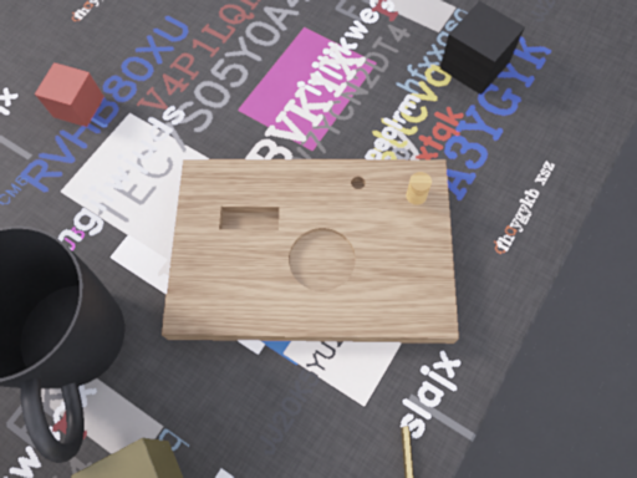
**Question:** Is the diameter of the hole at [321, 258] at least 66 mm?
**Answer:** no

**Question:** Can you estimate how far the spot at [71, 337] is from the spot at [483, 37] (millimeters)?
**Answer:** 339

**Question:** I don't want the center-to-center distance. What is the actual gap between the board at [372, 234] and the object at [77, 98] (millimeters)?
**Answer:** 90

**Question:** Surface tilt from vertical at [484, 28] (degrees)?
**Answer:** 90

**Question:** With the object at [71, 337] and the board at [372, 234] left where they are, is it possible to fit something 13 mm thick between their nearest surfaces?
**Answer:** yes

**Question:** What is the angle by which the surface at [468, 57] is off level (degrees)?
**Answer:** 90

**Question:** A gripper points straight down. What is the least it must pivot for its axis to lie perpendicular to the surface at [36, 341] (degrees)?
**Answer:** 0

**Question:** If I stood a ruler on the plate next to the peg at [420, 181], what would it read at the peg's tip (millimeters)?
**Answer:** 22

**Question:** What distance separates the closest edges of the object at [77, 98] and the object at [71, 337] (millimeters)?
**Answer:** 125

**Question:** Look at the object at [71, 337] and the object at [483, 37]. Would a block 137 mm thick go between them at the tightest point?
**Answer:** yes

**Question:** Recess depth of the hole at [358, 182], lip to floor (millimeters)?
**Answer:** 7

